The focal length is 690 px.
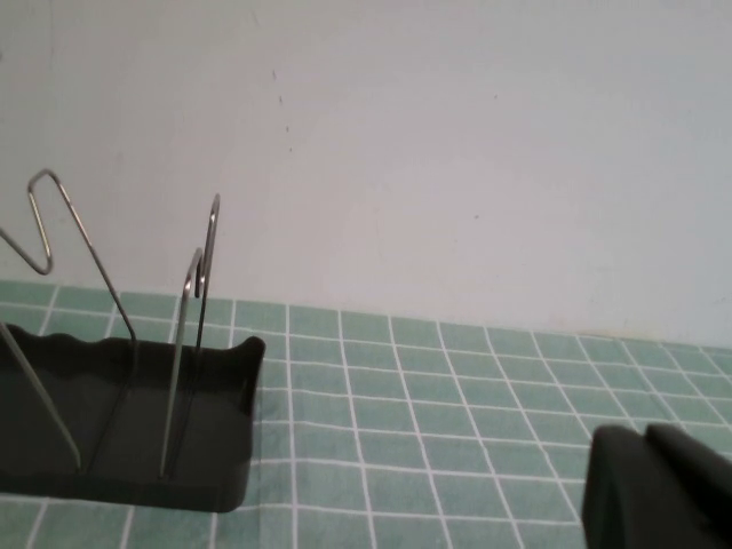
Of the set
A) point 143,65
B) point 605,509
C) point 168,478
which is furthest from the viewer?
point 143,65

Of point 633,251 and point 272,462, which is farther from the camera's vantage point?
point 633,251

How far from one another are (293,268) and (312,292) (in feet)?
0.098

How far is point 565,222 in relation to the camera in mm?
612

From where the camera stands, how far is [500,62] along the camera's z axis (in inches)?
21.00

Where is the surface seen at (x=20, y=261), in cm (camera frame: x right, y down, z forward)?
(-28.1, -2.3, 57.1)

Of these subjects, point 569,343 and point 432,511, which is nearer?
point 432,511

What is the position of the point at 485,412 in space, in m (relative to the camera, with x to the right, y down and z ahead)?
(0.094, 0.095, 0.537)

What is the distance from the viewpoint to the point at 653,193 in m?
0.608

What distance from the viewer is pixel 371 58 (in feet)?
1.710

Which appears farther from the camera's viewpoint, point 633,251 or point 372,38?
point 633,251

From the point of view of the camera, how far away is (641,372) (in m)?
0.638

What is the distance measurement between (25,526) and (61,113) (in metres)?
0.300

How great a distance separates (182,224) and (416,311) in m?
0.223

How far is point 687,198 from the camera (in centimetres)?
61.6

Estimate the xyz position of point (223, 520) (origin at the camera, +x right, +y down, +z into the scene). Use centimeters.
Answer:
(-8.0, 13.2, 39.8)

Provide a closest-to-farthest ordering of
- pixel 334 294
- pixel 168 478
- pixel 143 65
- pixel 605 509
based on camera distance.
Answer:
1. pixel 605 509
2. pixel 168 478
3. pixel 143 65
4. pixel 334 294

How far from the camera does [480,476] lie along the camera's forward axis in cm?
47.2

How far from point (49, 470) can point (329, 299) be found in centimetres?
29.4

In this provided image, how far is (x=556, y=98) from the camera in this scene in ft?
1.815

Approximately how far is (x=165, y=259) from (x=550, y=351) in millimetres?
352

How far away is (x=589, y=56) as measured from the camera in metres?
0.539

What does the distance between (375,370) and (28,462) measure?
255 millimetres
